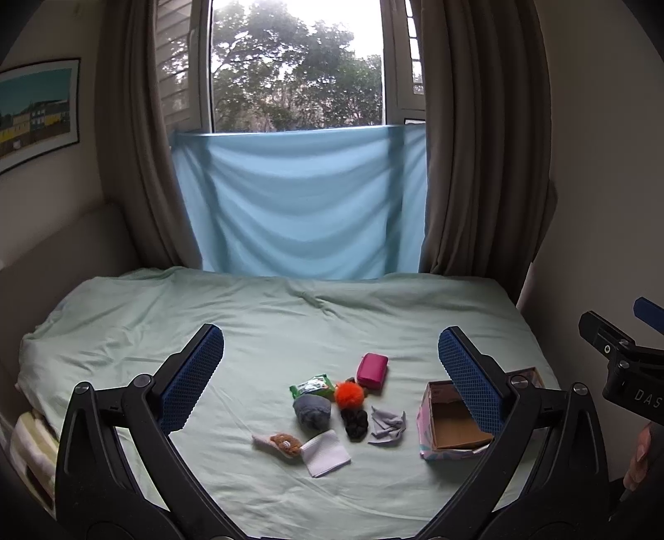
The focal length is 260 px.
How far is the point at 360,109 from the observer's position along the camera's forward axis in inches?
39.45

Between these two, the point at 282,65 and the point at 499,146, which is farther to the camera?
the point at 282,65

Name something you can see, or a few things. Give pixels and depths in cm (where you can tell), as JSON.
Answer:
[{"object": "headboard", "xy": [54, 249]}, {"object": "crumpled grey cloth", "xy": [387, 426], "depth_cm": 50.9}, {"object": "green packet", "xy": [312, 385], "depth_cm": 60.1}, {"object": "blue cloth", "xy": [299, 208], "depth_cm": 119.5}, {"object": "black scrunchie", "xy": [355, 424], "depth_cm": 51.0}, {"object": "green bedsheet", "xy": [291, 324], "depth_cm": 85.6}]

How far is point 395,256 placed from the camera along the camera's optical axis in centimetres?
126.3

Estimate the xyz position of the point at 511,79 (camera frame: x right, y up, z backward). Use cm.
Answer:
(70.5, 69.3, -63.5)

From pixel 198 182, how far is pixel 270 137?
46.4 cm

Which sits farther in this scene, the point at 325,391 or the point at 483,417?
the point at 325,391

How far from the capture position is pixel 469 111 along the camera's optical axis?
69.9cm

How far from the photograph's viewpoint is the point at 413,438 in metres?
0.47

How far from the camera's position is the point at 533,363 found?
0.57 metres

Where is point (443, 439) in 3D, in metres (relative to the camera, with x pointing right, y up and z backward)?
(0.260, -0.432, -0.444)

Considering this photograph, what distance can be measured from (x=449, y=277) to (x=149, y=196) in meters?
1.44

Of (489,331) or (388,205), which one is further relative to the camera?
(388,205)

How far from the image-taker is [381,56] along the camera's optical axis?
0.87 meters

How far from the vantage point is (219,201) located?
3.995 ft

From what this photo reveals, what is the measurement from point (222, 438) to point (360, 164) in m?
1.12

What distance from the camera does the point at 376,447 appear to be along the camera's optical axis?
18.24 inches

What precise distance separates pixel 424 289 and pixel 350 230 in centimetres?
47.4
